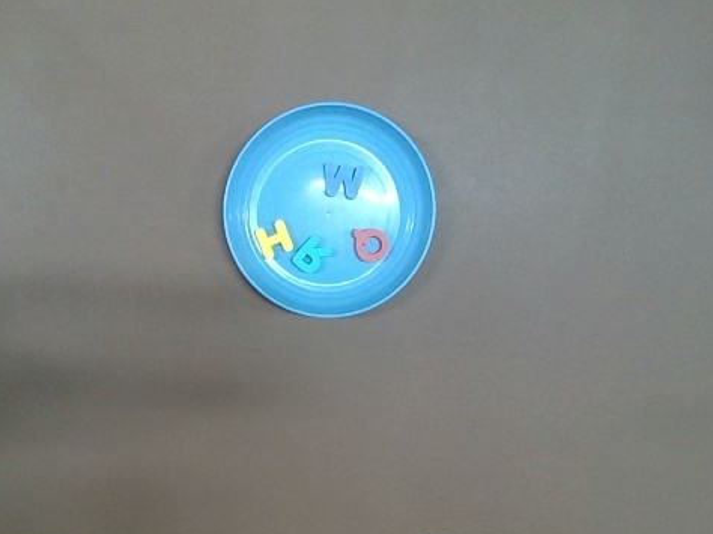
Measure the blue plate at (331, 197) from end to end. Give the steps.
Physical size ≈ 19.7 cm
Edges: (330, 103), (330, 316)
Size in pixels = 316 - 103 = 213 px
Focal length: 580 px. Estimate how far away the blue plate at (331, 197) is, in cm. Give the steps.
Depth = focal length × physical size / size in pixels = 580 × 19.7 / 213 = 53.6 cm
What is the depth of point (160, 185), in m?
0.568
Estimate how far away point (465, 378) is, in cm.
59.3
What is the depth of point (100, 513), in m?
0.638
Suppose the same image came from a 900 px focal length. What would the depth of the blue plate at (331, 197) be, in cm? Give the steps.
Depth = focal length × physical size / size in pixels = 900 × 19.7 / 213 = 83.2 cm
